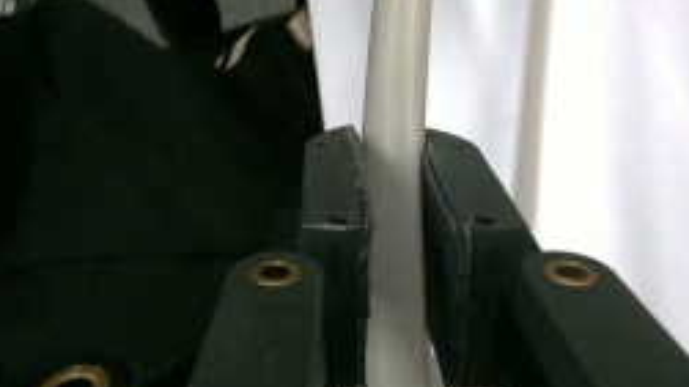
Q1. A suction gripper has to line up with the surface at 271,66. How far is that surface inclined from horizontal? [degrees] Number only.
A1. 17

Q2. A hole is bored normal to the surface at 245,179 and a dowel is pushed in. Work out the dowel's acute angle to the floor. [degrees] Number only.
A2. 44

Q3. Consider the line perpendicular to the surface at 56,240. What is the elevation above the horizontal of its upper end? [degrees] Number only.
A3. 77

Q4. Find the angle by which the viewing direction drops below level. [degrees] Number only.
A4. 62

